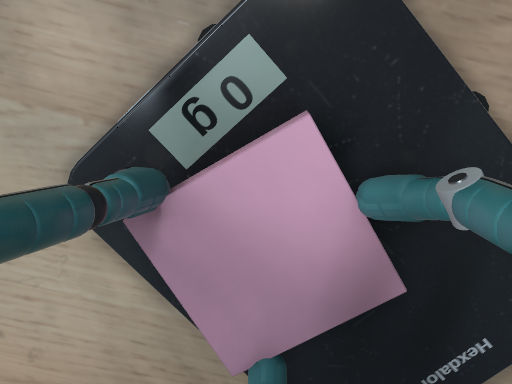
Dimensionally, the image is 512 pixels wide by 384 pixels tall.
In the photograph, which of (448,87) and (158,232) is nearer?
(158,232)

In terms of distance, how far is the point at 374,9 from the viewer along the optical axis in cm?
19.2

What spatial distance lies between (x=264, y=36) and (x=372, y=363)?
0.168 metres

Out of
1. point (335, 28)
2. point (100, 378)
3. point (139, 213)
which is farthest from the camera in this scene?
point (100, 378)

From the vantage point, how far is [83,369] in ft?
0.878

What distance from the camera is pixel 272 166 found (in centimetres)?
16.2

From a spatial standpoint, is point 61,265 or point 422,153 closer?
point 422,153

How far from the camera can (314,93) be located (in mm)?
202

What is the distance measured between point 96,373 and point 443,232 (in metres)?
0.203

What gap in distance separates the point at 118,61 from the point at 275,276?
123mm

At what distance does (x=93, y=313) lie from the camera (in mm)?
257

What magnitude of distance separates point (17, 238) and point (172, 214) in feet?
0.232

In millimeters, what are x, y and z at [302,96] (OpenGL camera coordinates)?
(20, 41, -202)

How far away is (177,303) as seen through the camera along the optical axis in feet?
0.766

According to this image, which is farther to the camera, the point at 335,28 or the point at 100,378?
the point at 100,378

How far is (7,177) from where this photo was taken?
0.235 meters

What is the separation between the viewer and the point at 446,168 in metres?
0.210

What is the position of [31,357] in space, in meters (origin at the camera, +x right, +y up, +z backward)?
(-0.127, -0.093, -0.266)

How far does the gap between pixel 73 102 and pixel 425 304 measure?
0.641ft

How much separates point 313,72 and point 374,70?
26 millimetres

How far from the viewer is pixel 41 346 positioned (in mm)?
264

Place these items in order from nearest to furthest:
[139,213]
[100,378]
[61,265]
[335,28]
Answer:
[139,213]
[335,28]
[61,265]
[100,378]

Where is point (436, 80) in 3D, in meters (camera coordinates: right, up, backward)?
(0.076, 0.047, -0.199)
